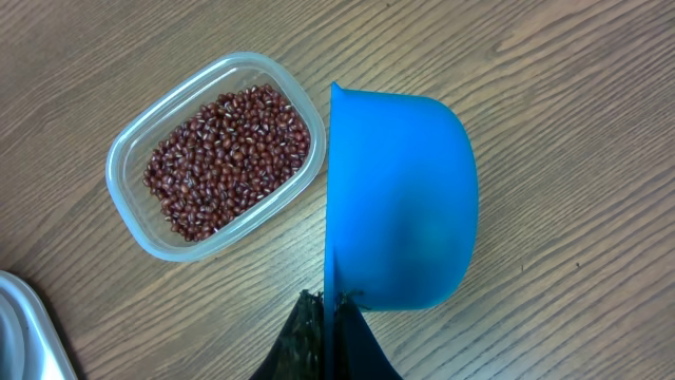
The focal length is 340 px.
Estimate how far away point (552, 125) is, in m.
0.292
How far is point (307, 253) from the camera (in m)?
0.304
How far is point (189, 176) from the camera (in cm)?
26.8
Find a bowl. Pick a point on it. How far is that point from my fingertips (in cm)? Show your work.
Where the fingertips would meet: pixel (333, 314), depth ≈ 9.5 cm
Bowl: pixel (245, 69), depth ≈ 26.2 cm
Forward = object depth - fingertip depth = 26.2 - 9.5 = 16.7 cm
Right of the fingertips ≈ -6.8 cm
Down from the fingertips ≈ -12.6 cm
Distance = √(forward² + right² + down²) = √(16.7² + (-6.8)² + (-12.6)²) = 22.0 cm
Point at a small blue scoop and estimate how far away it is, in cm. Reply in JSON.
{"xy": [402, 210], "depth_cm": 9.5}
